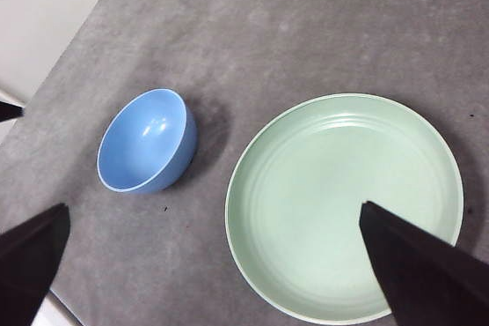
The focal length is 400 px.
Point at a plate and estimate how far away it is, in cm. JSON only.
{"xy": [345, 203], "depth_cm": 34.8}
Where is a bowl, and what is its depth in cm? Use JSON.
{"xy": [147, 139], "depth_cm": 52.7}
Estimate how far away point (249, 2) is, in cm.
57.2
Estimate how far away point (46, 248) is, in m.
0.108
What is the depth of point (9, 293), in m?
0.093
